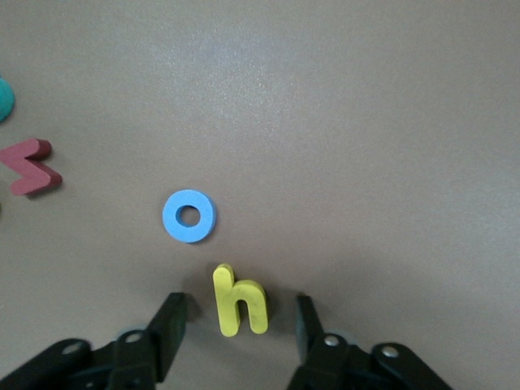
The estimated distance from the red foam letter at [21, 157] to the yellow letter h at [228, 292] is 120 millimetres.
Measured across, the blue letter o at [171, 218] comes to 25 millimetres.
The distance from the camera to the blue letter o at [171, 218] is 148 millimetres.
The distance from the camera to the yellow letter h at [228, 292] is 148 millimetres.
